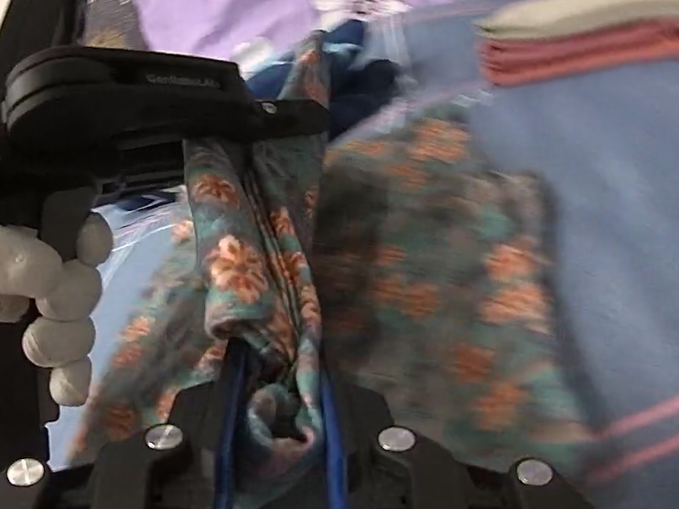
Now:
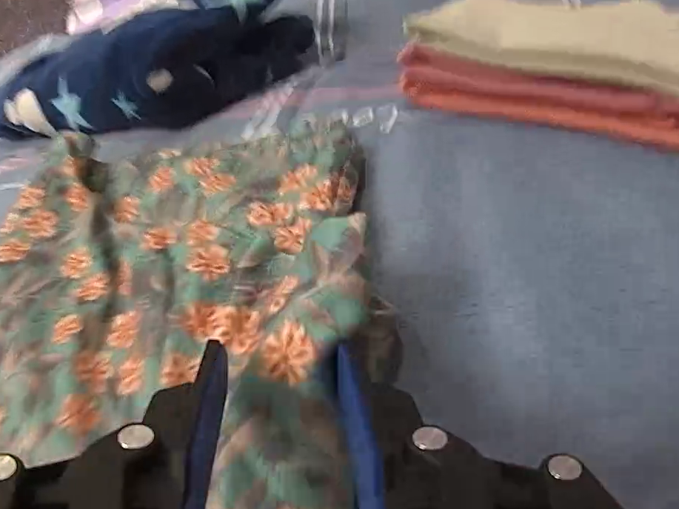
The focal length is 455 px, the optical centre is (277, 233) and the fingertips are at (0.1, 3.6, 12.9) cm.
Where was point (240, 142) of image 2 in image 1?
[379, 135]
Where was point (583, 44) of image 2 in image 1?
[599, 5]
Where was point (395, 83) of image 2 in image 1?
[478, 81]
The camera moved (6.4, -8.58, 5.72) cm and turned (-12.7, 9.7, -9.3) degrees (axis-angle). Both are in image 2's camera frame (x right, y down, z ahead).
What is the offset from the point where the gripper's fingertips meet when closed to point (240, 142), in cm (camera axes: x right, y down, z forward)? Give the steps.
Same point in image 1: (379, 135)
Lens distortion: small
Without the rotation = (379, 135) rotated by (12.7, -9.7, 9.3) degrees = (328, 40)
Parallax in y = 40 - 142 = -102 px
Pixels from centre = 40 - 233 = -193 px
Depth = (focal length * move down - pixels from centre * move ahead) / parallax = (455 * (-8.58) - (-193) * 5.72) / (-102) = (-3903.9 - (-1103.96)) / (-102) = -2799.94 / (-102) = 27.5 cm
Right of the camera = (x - centre x) * depth / focal length = (240 - 277) * 27.5 / 455 = -2.2 cm
Down from the camera = (y - centre y) * depth / focal length = (142 - 233) * 27.5 / 455 = -5.5 cm
Offset = (right, down, depth) - fingertips = (-2.2, -5.5, 27.5) - (0.1, 3.6, 12.9) = (-2.3, -9.1, 14.6) cm
Would the fingertips close on that exact spot? no
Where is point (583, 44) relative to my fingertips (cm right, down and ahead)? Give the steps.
Same point in image 1: (599, 5)
Lens distortion: too large to triangulate
Depth by eye: about 19.1 cm
Right of the camera: about 16.7 cm
Down from the camera: about -10.3 cm
Offset = (right, down, depth) - fingertips = (16.7, -10.3, 19.1) - (0.1, 3.6, 12.9) = (16.6, -13.9, 6.2) cm
Would the fingertips close on that exact spot? no
